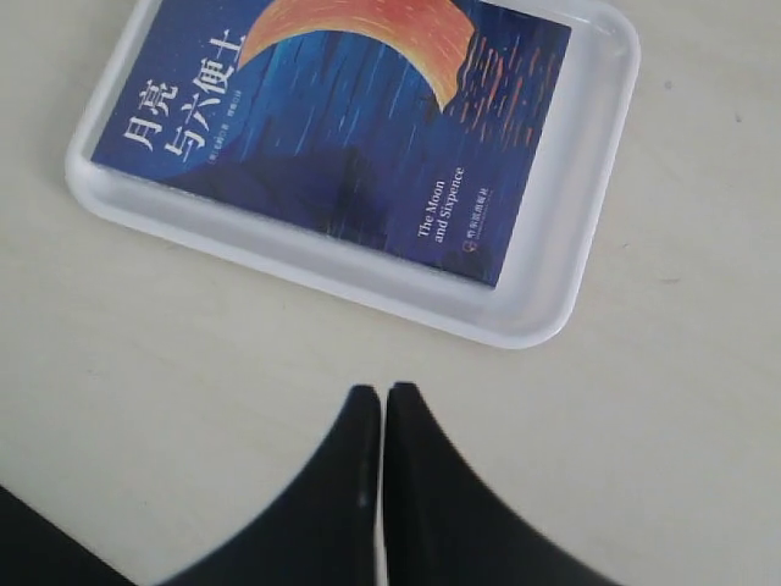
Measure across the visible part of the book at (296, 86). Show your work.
Physical size ≈ 21.4 cm
Edges: (144, 41), (533, 157)
Apparent size = √((533 - 144)² + (157 - 41)²) = 406 px
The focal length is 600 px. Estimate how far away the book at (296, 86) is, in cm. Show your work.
Distance from the camera = focal length · physical size / apparent size = 600 · 21.4 / 406 = 31.6 cm
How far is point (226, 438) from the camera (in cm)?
28.3
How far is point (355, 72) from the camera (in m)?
0.32
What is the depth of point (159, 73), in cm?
31.9
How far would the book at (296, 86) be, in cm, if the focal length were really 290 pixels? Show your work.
Distance from the camera = focal length · physical size / apparent size = 290 · 21.4 / 406 = 15.3 cm
